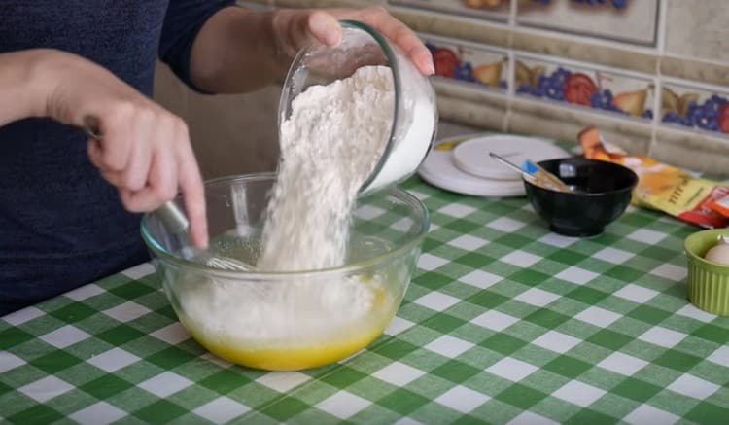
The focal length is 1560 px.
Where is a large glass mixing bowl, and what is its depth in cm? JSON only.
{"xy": [288, 298], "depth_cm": 130.6}
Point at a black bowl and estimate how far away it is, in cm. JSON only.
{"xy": [587, 197], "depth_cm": 156.9}
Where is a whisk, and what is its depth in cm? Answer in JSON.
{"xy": [183, 229], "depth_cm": 143.8}
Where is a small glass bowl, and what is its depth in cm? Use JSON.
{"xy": [406, 96], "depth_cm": 133.7}
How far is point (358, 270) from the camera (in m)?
1.312
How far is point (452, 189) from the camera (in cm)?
174.7
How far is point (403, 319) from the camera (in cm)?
143.3
